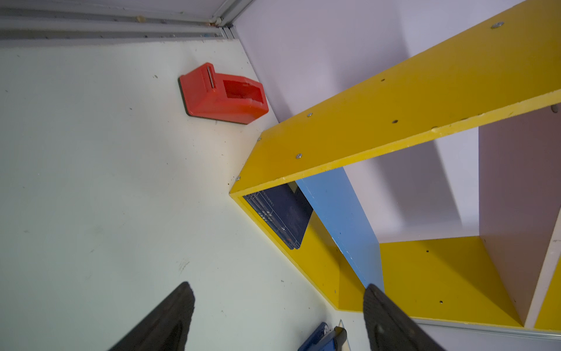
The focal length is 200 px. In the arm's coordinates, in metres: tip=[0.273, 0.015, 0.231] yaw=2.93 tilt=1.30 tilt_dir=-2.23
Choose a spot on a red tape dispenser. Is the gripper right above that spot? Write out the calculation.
Red tape dispenser: pixel (223, 94)
Spot straight below the gripper: (97, 304)
Offset right in the picture: about 0.028 m
Offset up in the picture: about 0.276 m
Picture right, in the arm's axes = (cos(yaw), sin(yaw)) = (cos(2.93), sin(2.93)) = (-0.978, 0.210)
Picture up, in the arm's axes = (-sin(yaw), cos(yaw)) = (-0.210, -0.978)
Move = offset right * picture right + offset up * picture up = 0.028 * (-0.978, 0.210) + 0.276 * (-0.210, -0.978) = (-0.085, -0.264) m
Target = tip + move = (0.273, 0.015) + (-0.085, -0.264) = (0.188, -0.249) m
Distance to move = sqrt((-0.085)^2 + (-0.264)^2) = 0.277 m
Lined up (within 0.02 m)? 0.277 >= 0.02, so no
